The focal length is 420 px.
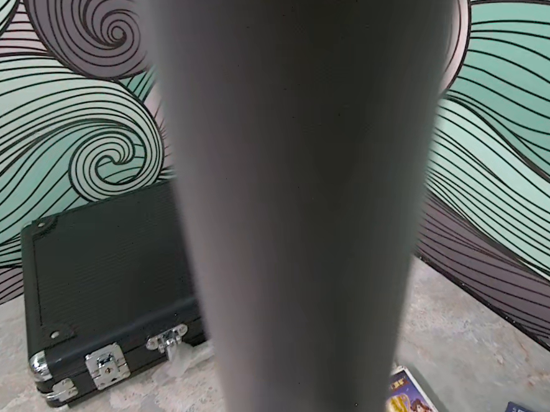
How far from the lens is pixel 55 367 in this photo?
0.364 meters

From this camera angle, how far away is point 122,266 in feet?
1.439

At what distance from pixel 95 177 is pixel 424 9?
22.24 inches

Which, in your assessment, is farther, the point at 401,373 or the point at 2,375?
the point at 2,375

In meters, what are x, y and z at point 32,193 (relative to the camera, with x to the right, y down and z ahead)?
(-0.280, -0.015, 0.510)

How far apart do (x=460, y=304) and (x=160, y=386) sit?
321mm

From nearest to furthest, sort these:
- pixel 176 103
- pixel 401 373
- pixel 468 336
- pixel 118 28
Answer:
pixel 176 103
pixel 401 373
pixel 468 336
pixel 118 28

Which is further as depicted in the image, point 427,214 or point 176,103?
point 427,214

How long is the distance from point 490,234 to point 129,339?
374mm

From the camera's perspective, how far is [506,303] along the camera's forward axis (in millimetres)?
444

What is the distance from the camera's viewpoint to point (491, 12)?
1.205ft

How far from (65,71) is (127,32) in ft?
0.262

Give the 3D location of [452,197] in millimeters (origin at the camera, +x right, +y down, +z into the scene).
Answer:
(204, -9, 466)

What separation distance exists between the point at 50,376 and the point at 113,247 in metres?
0.134

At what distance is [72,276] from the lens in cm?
43.0

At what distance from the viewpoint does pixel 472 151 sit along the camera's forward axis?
16.86 inches

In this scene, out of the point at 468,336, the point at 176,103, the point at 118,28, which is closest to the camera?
the point at 176,103

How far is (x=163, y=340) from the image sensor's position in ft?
1.319

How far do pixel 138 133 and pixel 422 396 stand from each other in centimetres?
43.6

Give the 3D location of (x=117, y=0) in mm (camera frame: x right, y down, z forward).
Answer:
(-175, -216, 479)

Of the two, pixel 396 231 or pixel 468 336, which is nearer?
pixel 396 231

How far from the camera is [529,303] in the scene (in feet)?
1.381

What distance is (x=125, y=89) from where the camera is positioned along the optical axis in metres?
0.525
